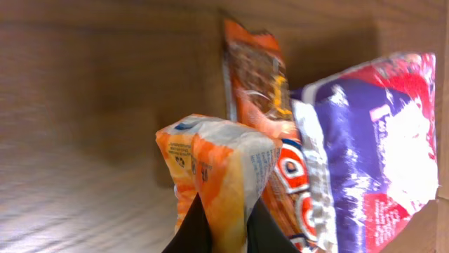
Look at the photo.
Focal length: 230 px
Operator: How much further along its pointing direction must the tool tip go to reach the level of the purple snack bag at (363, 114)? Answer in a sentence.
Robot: The forward distance from the fingertips along the tool axis to the purple snack bag at (363, 114) is 56 mm.
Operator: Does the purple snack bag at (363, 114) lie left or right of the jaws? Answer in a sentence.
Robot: To reach the purple snack bag at (363, 114), the hand has to go right.
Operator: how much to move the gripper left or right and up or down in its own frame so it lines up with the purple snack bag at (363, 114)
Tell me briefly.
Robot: Shift 85 mm to the right and 20 mm up.
